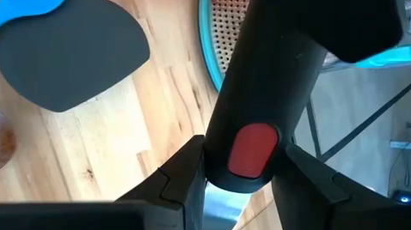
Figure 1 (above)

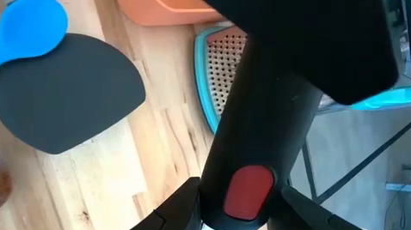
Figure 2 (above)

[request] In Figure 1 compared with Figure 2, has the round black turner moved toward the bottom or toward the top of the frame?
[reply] Toward the top.
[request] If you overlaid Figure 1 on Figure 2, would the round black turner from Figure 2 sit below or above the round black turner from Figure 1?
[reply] Below.
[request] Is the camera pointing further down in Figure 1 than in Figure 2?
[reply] Yes.
